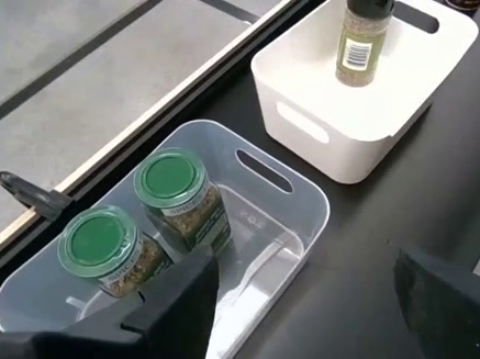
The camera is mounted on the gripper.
left/right distance from the fingertips to the green-lidded jar located at (111,256) -> 101 millimeters left
how far to the spice jar located at (372,21) from gripper tips in each direction -> 84 millimeters right, 101 millimeters up and 276 millimeters forward
In 3D, how far are the fingertips from the lid located at (99,235)? -> 146 millimeters
How much further along its pointing direction must the tool tip go to reach the level of the green-lidded jar located at (111,256)? -> 80 millimeters
